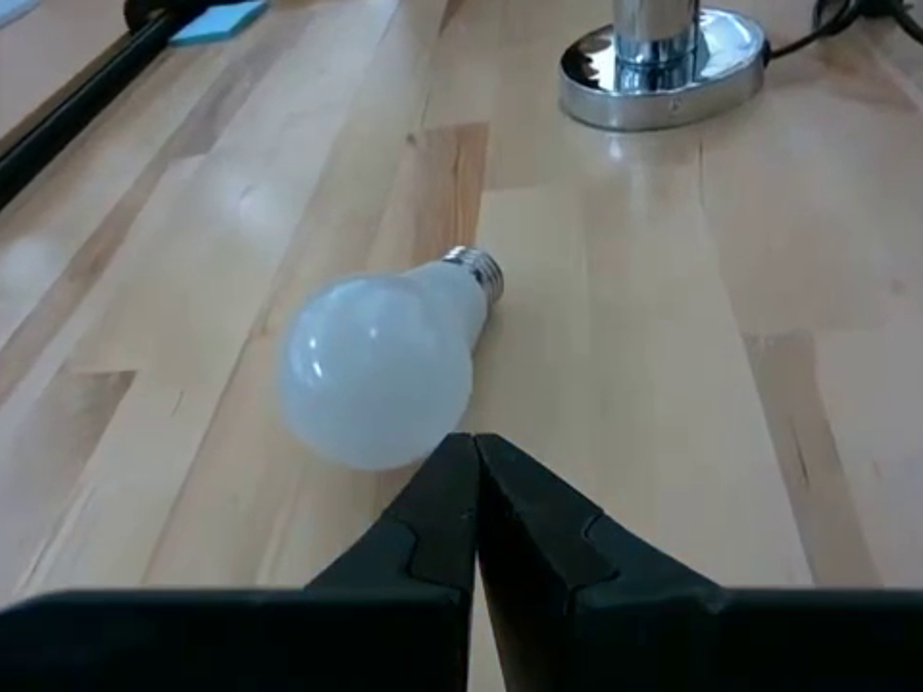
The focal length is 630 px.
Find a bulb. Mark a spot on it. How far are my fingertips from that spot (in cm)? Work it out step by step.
Where the fingertips would meet: at (475, 460), depth ~ 11.0 cm
Bulb: at (375, 368), depth ~ 16.1 cm
Ahead = object depth - fingertip depth = 16.1 - 11.0 = 5.1 cm
Right of the fingertips ~ -2.1 cm
Down from the fingertips ~ -1.5 cm
Straight-line distance = sqrt(ahead**2 + right**2 + down**2) = sqrt(5.1**2 + (-2.1)**2 + (-1.5)**2) = 5.7 cm
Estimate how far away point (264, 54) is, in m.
0.51
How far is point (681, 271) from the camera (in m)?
0.23
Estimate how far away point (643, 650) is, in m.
0.04
